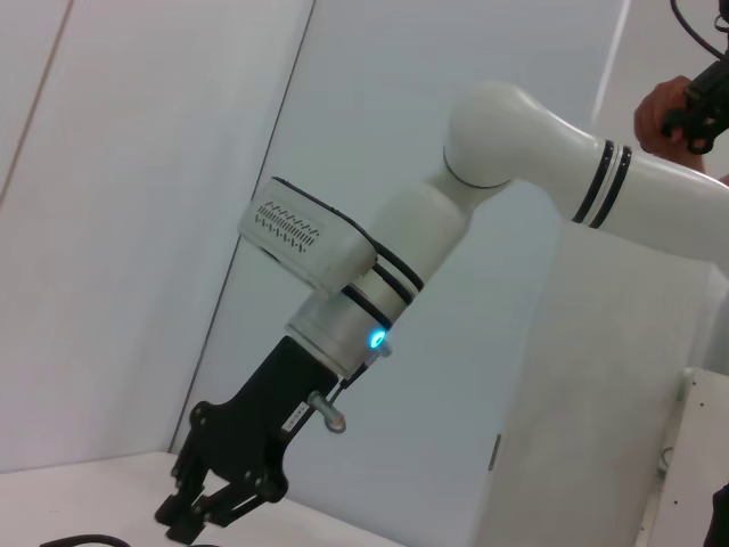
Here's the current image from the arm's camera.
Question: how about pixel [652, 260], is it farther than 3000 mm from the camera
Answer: No

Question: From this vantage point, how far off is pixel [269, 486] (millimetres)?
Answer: 442 mm

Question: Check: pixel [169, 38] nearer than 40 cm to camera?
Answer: No

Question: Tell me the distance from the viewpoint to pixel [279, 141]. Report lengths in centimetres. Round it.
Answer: 94 cm

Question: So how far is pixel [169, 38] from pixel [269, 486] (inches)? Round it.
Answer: 18 in

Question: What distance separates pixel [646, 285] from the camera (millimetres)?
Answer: 1828 mm

